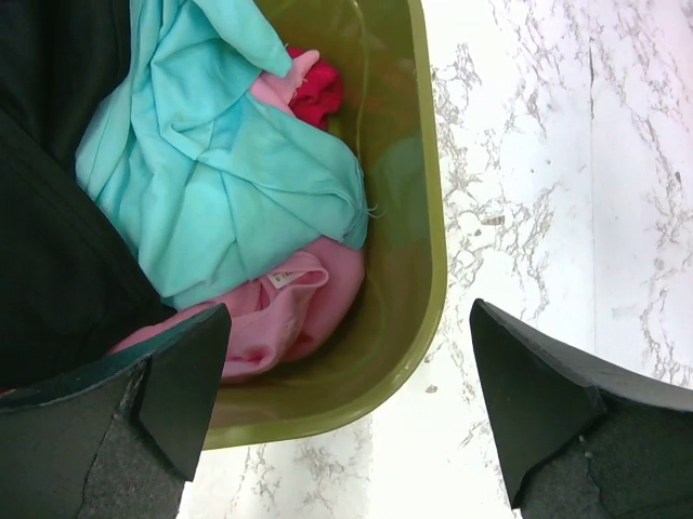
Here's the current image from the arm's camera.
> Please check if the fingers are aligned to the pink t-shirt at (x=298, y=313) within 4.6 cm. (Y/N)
N
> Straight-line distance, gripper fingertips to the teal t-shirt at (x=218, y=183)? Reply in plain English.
About 15.5 cm straight-line.
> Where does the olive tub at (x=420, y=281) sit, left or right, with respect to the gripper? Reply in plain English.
Hmm, right.
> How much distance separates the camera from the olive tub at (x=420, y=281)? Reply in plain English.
The olive tub at (x=420, y=281) sits about 21.8 cm away.
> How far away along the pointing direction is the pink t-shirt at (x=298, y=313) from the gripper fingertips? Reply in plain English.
About 6.5 cm.
